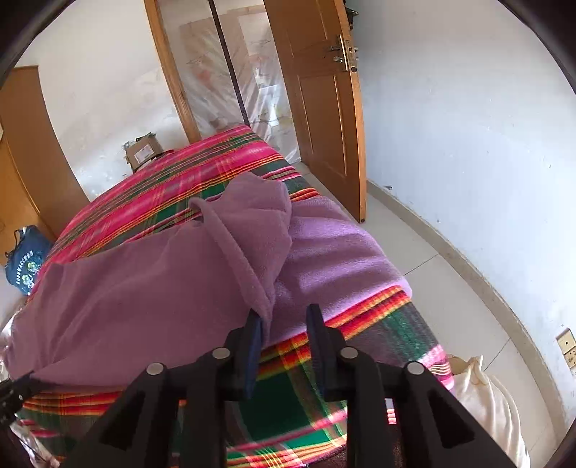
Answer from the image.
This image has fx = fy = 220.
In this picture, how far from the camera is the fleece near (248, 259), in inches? 5.6 in.
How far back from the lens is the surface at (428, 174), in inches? 32.3 in.
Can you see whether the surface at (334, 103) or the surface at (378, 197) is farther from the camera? The surface at (378, 197).
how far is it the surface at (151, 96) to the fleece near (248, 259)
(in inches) 61.1 in.
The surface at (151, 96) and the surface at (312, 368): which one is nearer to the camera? The surface at (312, 368).
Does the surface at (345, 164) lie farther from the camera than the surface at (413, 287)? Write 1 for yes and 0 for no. 1
